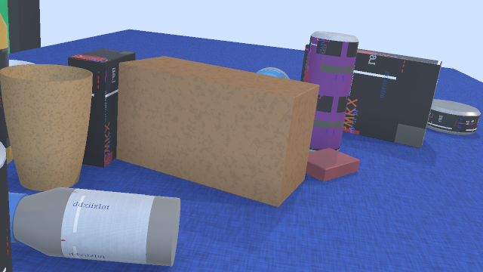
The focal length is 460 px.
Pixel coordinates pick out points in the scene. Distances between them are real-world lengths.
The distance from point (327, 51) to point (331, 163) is 4.8 inches.
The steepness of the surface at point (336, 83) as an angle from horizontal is 90 degrees.
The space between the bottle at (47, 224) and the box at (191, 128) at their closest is 3.7 inches.
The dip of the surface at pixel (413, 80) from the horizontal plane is 90 degrees.
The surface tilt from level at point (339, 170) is 89 degrees.
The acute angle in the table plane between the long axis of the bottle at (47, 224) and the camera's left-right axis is 1 degree.
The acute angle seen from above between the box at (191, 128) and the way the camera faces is 67 degrees.
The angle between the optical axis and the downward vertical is 72 degrees.
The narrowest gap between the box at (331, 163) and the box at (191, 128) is 0.5 inches.
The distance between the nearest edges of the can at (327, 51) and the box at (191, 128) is 3.2 inches.
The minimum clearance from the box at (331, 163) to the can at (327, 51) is 0.4 inches.
